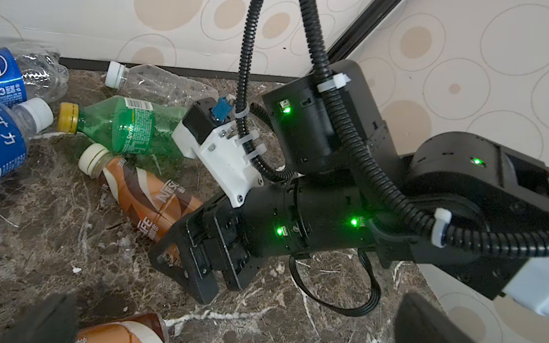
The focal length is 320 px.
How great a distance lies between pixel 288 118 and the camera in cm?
21.8

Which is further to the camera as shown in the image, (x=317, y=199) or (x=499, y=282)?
(x=317, y=199)

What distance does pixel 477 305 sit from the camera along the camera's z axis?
657mm

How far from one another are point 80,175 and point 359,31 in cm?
60.9

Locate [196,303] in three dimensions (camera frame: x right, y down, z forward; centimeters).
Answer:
(-8.5, 12.7, 35.0)

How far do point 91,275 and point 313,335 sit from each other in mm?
267

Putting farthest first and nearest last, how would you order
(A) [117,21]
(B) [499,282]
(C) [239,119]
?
1. (A) [117,21]
2. (C) [239,119]
3. (B) [499,282]

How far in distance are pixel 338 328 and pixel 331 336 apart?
0.018 metres

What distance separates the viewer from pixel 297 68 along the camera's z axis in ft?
2.435

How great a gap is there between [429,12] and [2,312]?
74.4 cm

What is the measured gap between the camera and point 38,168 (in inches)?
12.10

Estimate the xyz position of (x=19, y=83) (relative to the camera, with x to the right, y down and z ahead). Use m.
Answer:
(-0.254, -0.081, 0.284)

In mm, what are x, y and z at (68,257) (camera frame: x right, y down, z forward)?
(-194, 75, 292)

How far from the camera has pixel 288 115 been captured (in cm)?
21.6

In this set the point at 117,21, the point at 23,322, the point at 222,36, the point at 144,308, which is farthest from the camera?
the point at 222,36

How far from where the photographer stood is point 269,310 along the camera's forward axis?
1.322 ft

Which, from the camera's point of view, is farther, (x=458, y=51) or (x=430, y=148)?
(x=458, y=51)

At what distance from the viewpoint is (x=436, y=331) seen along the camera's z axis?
0.087 m

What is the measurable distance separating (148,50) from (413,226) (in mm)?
454

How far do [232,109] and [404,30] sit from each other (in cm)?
51.9

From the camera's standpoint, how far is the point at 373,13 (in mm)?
671

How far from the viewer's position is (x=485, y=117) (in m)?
0.601

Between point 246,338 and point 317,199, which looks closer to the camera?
point 317,199
